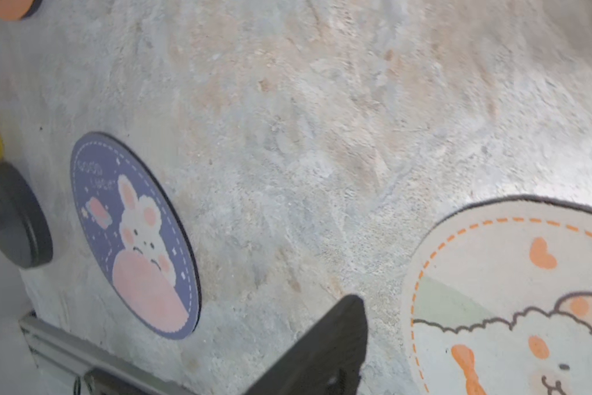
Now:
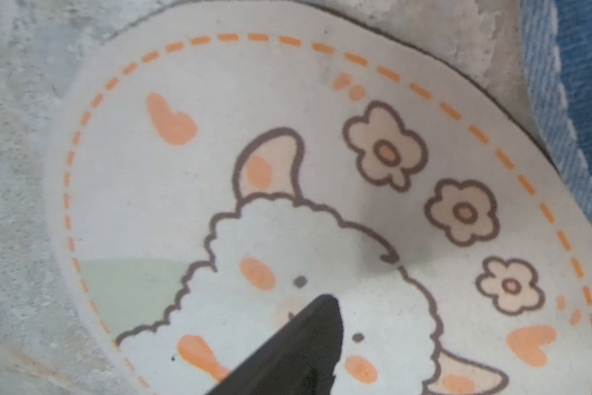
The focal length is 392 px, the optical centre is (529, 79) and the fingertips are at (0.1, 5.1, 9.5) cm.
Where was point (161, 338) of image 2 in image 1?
[444, 336]
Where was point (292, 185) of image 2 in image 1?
out of view
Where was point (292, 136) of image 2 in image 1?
out of view
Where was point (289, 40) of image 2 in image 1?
out of view
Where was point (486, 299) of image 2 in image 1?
out of view
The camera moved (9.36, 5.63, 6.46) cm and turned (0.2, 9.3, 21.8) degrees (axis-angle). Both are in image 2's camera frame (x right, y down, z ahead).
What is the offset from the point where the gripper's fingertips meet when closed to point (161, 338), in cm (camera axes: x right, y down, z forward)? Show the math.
In image 1: (444, 336)
Lens distortion: small
With the camera's turn undone = (444, 336) rotated by (-0.2, -9.3, -21.8) degrees = (483, 371)
Shift in x = 483 - 161 = 322 px
Pixels from centre = 483 - 529 = -46 px
Depth = (focal length * move right - pixels from centre * move ahead) / shift = (392 * 9.36 - (-46) * 6.46) / 322 = (3669.12 - (-297.16)) / 322 = 3966.28 / 322 = 12.3 cm
Right of the camera: about -11.6 cm
Down from the camera: about 7.6 cm
From the fingertips = (right, down, depth) - fingertips = (-11.6, 7.6, 12.3) - (0.1, 5.1, 9.5) = (-11.7, 2.5, 2.8) cm
Is that point where the fingertips would close? no
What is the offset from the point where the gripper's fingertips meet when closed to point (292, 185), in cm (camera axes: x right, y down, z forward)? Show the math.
In image 1: out of view, so can't triangulate
Depth by eye: about 9.8 cm
Right of the camera: about -6.0 cm
Down from the camera: about 2.5 cm
From the fingertips = (right, down, depth) - fingertips = (-6.0, 2.5, 9.8) - (0.1, 5.1, 9.5) = (-6.1, -2.6, 0.3) cm
Is that point where the fingertips would close? no
